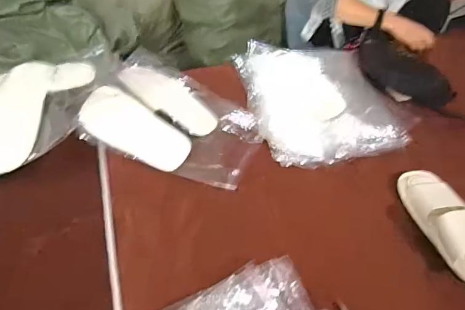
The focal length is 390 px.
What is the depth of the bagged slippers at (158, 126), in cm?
85.4
